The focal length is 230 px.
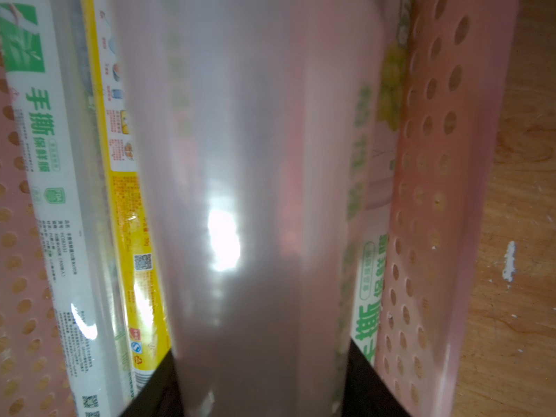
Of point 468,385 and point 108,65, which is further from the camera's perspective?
point 468,385

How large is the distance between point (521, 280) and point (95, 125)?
0.994ft

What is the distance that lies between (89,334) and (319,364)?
17.9 cm

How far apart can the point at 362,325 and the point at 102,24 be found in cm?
21.7

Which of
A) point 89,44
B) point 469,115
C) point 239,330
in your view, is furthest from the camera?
point 89,44

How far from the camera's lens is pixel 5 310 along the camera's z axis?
0.482 ft

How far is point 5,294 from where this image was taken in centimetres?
14.7

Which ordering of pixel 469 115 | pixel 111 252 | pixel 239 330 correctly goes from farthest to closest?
pixel 111 252 > pixel 469 115 > pixel 239 330

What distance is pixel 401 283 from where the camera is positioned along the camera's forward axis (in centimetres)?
12.1

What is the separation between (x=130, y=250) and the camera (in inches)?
6.02

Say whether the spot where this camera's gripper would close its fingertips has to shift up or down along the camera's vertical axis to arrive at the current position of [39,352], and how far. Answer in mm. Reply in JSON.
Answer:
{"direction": "down", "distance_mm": 48}

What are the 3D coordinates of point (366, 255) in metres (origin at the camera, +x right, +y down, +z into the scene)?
(0.048, 0.024, 0.128)

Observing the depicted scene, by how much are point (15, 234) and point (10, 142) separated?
57mm

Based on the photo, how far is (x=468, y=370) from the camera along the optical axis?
188 mm

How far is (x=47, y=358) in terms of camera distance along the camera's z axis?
17.0 centimetres

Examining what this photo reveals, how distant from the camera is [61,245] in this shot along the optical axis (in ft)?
0.490

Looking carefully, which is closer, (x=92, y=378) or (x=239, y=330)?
(x=239, y=330)

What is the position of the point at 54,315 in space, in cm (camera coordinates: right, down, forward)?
(-17.1, 7.6, 17.5)

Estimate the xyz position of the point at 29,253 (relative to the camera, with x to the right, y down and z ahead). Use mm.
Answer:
(-174, 29, 159)

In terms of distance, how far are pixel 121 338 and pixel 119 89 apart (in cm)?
16.3

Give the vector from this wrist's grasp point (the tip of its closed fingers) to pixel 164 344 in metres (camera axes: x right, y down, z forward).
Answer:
(-0.081, 0.044, 0.075)

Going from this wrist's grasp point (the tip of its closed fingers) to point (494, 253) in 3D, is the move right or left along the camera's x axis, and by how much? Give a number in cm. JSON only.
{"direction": "right", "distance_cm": 15.3}

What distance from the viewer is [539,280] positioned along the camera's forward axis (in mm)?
169

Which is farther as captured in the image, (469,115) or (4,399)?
(4,399)

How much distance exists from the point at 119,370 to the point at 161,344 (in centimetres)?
4.5

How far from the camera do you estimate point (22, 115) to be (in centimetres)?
13.3

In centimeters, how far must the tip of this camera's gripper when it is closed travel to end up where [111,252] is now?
13.3
